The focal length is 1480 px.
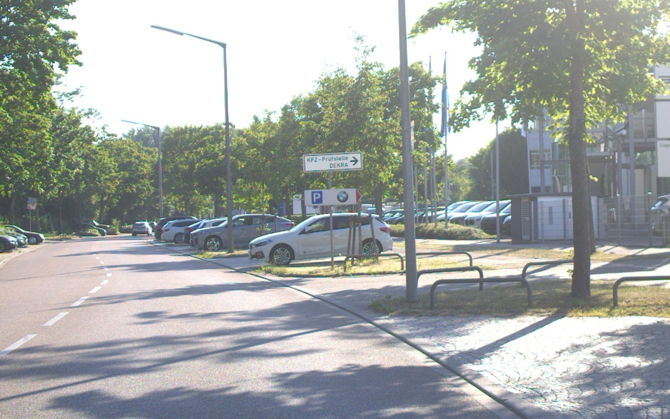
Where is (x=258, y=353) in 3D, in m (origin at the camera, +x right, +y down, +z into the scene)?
(-0.84, 1.57, 16.25)

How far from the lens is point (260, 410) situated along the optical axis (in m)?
11.5

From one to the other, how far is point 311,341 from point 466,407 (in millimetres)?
6237

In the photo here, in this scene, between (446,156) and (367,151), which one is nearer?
(367,151)

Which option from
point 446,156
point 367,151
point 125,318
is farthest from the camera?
point 446,156

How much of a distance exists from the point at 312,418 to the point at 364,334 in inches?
304

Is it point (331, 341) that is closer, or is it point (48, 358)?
point (48, 358)

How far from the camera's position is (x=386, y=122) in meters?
38.7

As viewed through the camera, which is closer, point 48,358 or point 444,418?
point 444,418

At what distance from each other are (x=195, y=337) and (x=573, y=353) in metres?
5.07

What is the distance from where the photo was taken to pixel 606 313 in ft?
64.8

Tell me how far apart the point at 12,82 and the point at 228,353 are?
43.3 meters

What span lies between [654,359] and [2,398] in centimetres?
615

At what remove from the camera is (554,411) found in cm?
1122

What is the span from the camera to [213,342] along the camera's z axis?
57.1ft

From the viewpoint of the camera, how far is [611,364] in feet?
46.1

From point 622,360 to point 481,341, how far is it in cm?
273

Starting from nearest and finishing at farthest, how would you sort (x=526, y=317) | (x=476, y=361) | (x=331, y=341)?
(x=476, y=361)
(x=331, y=341)
(x=526, y=317)

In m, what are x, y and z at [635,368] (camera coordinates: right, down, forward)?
(2.74, 1.44, 13.54)

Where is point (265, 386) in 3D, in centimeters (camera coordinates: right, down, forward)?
(-61, 154, 1296)

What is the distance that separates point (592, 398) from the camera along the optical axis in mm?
11678

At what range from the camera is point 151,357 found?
15692 millimetres

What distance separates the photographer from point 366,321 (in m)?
21.0
